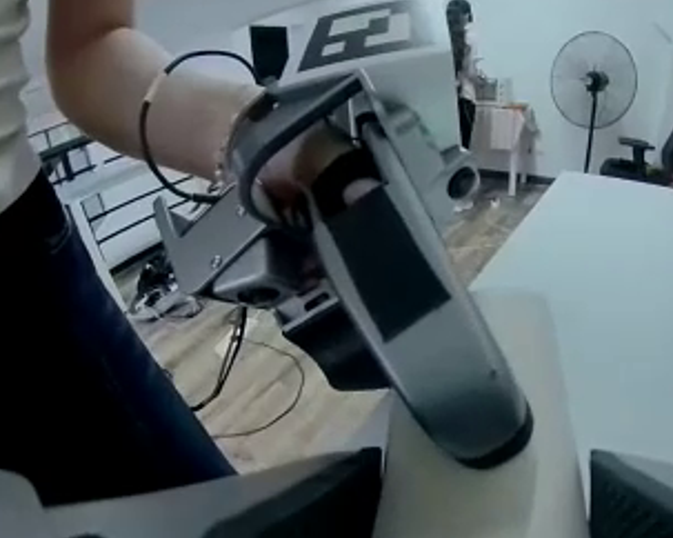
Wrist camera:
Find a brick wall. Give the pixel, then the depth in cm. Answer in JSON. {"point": null, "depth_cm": null}
Which is closer to the camera if you compare the standing fan and the point at (631, 323)? Answer in JSON. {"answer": "point at (631, 323)"}
